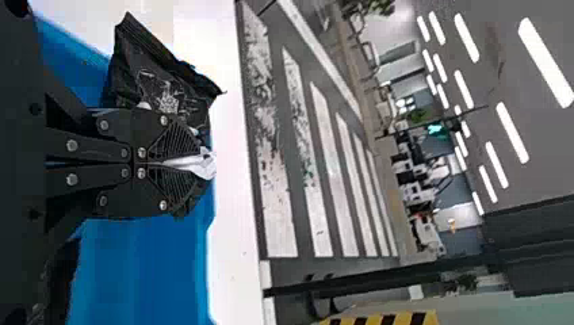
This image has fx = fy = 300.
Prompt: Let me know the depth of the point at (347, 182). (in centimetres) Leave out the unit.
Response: 406.2

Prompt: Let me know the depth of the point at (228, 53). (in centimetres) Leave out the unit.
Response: 54.7

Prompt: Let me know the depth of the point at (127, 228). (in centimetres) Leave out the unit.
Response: 26.4

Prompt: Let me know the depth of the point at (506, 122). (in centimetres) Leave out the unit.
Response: 484.6

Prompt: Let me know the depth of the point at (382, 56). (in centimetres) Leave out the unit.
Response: 730.9

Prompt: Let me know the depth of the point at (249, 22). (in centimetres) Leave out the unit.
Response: 270.9

